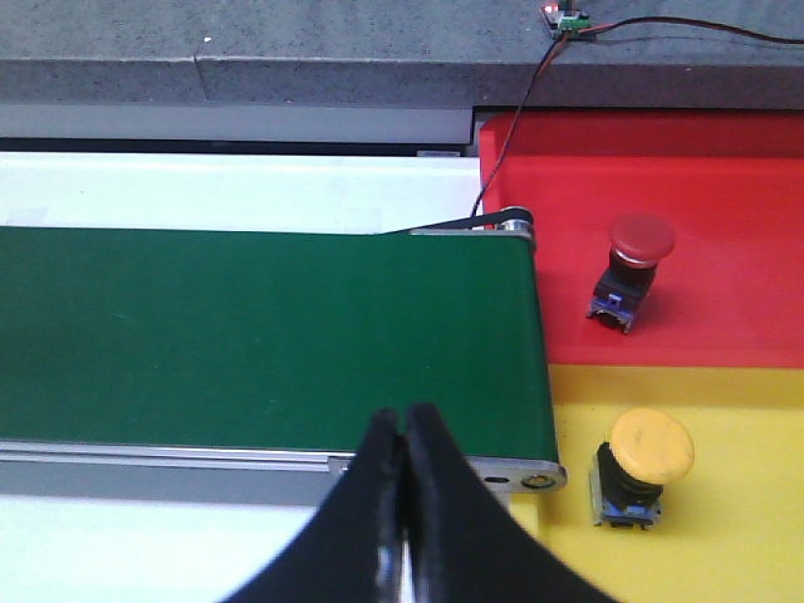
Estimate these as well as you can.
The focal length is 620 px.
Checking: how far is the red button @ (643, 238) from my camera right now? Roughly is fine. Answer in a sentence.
In this image, the depth of the red button @ (643, 238) is roughly 15 inches.
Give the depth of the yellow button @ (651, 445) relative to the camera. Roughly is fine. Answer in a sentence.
The yellow button @ (651, 445) appears at a camera distance of 11 inches.
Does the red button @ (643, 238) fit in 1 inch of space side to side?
no
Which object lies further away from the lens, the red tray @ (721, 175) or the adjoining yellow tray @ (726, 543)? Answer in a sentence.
Given the red tray @ (721, 175) and the adjoining yellow tray @ (726, 543), the farther one from the lens is the red tray.
